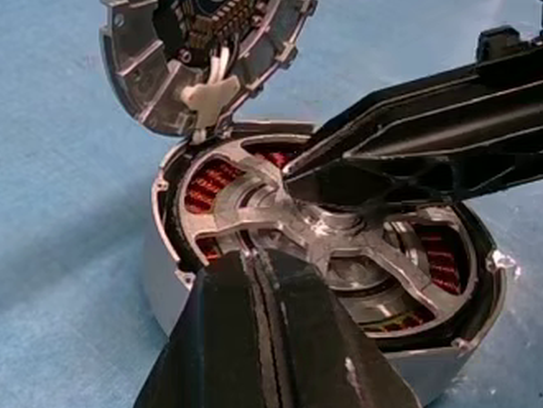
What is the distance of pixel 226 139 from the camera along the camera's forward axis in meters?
0.19

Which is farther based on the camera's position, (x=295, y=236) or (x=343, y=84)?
(x=343, y=84)

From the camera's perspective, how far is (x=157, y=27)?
6.17 inches

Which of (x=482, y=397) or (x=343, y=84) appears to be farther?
(x=343, y=84)

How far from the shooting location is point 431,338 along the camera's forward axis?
0.516 feet

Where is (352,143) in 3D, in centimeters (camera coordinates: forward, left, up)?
(16.4, -2.0, 1.5)

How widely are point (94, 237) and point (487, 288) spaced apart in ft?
0.37

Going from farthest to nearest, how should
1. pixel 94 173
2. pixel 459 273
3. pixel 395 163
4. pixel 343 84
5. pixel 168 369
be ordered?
pixel 343 84 > pixel 94 173 > pixel 459 273 > pixel 395 163 > pixel 168 369

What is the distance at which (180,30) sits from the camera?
166mm

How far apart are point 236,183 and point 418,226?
0.05 metres

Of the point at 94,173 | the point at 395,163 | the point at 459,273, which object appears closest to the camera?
the point at 395,163

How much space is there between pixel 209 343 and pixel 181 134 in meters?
0.11

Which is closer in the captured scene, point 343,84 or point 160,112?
point 160,112

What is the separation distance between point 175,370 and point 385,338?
8.6cm

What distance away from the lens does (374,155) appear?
159mm

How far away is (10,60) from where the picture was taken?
263 mm

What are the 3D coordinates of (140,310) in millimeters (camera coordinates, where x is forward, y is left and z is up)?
(182, 37, -30)

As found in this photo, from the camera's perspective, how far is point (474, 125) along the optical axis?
0.518 ft

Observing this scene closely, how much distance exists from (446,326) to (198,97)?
3.40 inches

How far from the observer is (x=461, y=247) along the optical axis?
18.5cm

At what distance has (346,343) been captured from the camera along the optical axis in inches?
3.03

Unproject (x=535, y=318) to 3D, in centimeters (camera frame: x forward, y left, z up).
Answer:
(22.3, -8.5, -3.7)

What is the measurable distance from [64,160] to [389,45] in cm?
21.3
